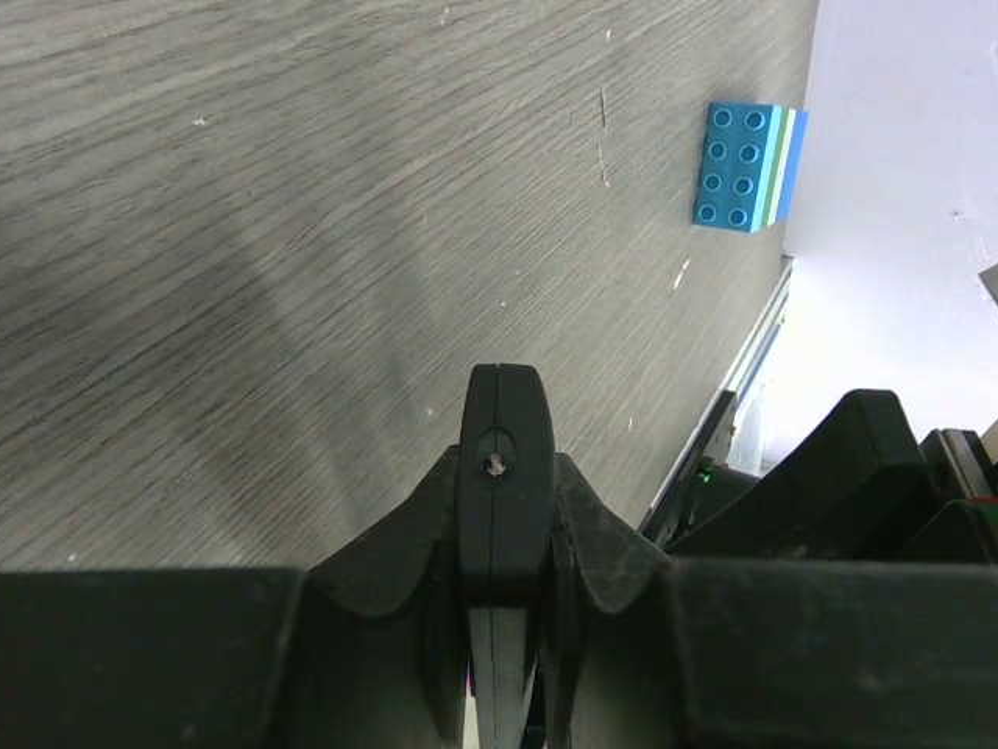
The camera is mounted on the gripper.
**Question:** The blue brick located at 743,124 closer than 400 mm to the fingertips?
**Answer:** Yep

